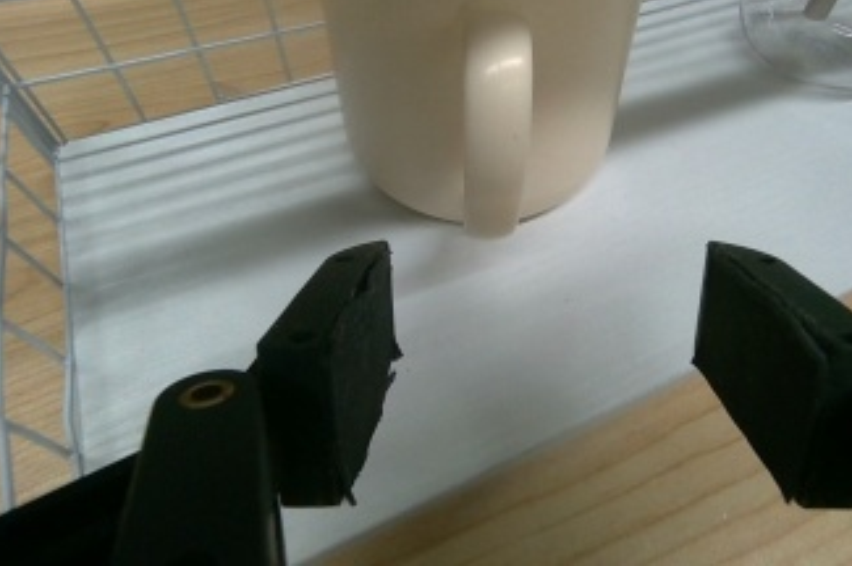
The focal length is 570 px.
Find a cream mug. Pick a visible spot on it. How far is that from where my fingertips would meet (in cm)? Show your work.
Where the fingertips would meet: at (542, 284), depth ≈ 11.2 cm
Cream mug: at (481, 22), depth ≈ 10.1 cm
Ahead = object depth − fingertip depth = 10.1 − 11.2 = -1.1 cm
Right of the fingertips ≈ -1.2 cm
Down from the fingertips ≈ -4.8 cm
Distance = √(ahead² + right² + down²) = √((-1.1)² + (-1.2)² + (-4.8)²) = 5.1 cm
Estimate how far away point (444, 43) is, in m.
0.12
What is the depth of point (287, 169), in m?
0.18
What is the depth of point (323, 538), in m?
0.12
